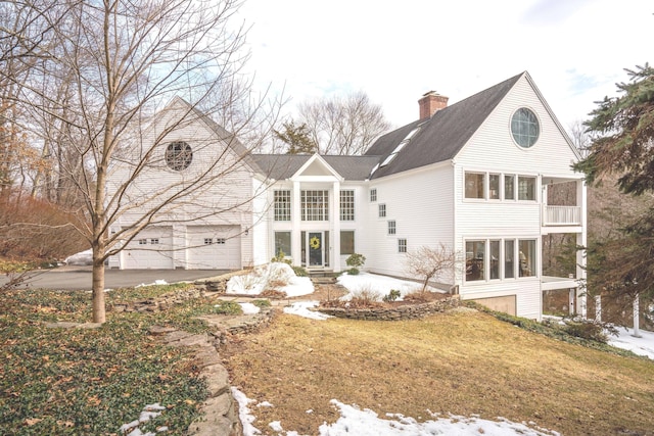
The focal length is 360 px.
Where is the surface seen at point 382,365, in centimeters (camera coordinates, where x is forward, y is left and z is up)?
(620, -95, -252)

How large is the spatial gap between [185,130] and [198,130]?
2949mm

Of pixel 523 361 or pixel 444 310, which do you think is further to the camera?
pixel 444 310

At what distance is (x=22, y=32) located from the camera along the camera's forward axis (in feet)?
13.3

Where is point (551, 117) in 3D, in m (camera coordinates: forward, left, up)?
(15.05, -9.33, 4.17)

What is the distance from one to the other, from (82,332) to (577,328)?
13.6 metres

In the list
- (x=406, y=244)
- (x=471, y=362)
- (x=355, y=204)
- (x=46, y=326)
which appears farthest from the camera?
(x=355, y=204)

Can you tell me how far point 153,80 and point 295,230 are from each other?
13285 millimetres

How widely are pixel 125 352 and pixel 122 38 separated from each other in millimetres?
4337

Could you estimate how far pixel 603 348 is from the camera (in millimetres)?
10883

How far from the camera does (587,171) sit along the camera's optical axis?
5.50 metres

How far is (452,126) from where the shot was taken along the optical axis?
51.8 feet

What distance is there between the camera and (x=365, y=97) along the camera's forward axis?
33.3m

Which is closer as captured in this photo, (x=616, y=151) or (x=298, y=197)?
(x=616, y=151)

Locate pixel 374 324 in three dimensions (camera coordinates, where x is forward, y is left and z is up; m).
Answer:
(9.92, -1.30, -2.91)

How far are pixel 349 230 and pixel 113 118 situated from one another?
46.7 feet

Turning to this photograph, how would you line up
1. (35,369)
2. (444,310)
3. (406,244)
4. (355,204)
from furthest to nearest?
(355,204) → (406,244) → (444,310) → (35,369)

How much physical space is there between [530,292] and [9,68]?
55.8 ft

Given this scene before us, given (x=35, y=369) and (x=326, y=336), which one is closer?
(x=35, y=369)

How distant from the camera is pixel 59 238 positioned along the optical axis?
16.4 m

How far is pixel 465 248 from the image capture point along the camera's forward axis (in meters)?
13.6

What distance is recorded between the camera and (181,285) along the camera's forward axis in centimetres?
1028

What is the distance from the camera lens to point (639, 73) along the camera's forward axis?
4.90 meters
